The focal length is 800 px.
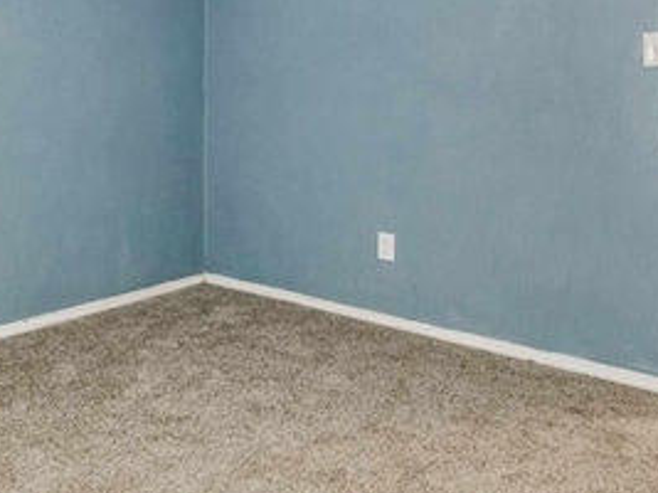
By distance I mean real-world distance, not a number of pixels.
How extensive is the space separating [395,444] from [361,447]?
10 cm

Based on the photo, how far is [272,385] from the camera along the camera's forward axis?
2853 mm

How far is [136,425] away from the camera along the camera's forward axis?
8.10ft

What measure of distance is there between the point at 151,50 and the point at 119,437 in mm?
2044

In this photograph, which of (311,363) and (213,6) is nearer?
(311,363)

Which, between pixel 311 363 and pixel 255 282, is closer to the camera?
pixel 311 363

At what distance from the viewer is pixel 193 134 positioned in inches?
159

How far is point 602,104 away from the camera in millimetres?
2999

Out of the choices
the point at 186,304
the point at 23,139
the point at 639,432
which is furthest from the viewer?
the point at 186,304

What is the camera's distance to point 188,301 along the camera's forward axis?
12.5 feet

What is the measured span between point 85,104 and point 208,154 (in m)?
0.82

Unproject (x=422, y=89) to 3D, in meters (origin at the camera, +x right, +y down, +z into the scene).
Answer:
(0.38, -0.66, 3.38)

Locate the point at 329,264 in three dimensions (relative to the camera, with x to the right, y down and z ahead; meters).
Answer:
(-0.02, 0.08, 3.79)

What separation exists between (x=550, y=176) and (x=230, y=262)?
1.68 metres

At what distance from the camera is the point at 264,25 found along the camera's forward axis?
380 centimetres

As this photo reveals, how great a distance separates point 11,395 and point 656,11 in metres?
2.53

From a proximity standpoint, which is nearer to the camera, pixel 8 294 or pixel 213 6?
pixel 8 294

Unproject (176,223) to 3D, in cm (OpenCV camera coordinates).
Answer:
(-78, -12, 400)

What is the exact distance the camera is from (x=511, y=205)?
326cm

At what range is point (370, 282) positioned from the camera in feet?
12.0

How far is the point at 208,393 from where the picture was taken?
2.75m

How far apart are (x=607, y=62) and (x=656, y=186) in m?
0.46

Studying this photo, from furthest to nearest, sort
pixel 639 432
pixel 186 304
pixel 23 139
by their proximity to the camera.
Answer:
1. pixel 186 304
2. pixel 23 139
3. pixel 639 432
